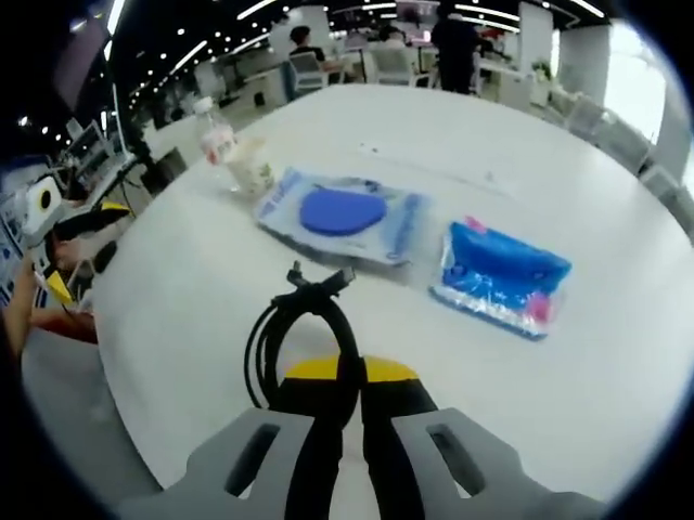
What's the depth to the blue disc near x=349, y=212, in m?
0.256 meters
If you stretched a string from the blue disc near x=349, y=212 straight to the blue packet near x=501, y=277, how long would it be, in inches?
6.8 inches
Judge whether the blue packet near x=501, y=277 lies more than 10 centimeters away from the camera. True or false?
true
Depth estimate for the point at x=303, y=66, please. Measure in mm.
1959 millimeters
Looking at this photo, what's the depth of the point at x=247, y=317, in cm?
20.7 centimeters
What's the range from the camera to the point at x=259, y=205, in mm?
287 millimeters
